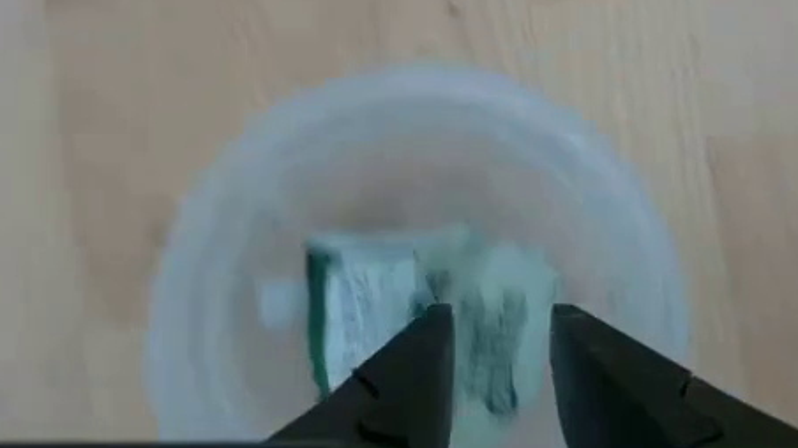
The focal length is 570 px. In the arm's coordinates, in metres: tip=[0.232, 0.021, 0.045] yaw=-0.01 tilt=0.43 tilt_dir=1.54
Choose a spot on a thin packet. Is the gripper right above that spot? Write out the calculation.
Thin packet: pixel (486, 350)
Where the gripper would land: (484, 309)
Gap right in the picture ≈ 0.000 m
Gap up in the picture ≈ -0.011 m
Picture right, in the arm's axes = (cos(yaw), sin(yaw)) = (cos(-0.01), sin(-0.01)) = (1.000, -0.010)
Picture up, in the arm's axes = (-sin(yaw), cos(yaw)) = (0.010, 1.000)
Move = gap right × picture right + gap up × picture up = 0.000 × (1.000, -0.010) + (-0.011) × (0.010, 1.000) = (0.000, -0.011) m
Target = tip + move = (0.232, 0.021) + (0.000, -0.011) = (0.232, 0.010) m
Distance to move = √(0.000² + (-0.011)²) = 0.011 m
Lined up (within 0.02 m)? 0.011 < 0.02, so yes
